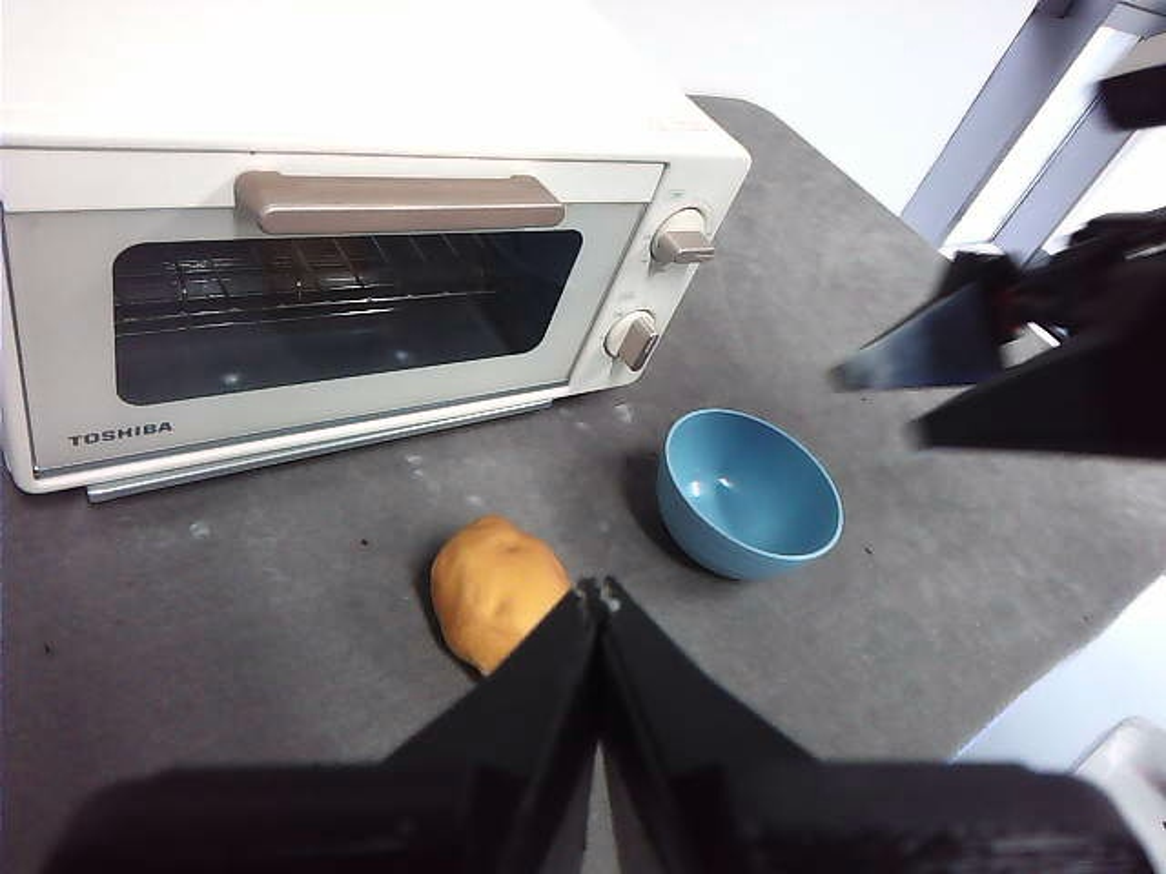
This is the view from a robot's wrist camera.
With the gripper opened to 20 cm, will the blue bowl at (751, 505) fit between the fingers?
A: Yes
B: No
A

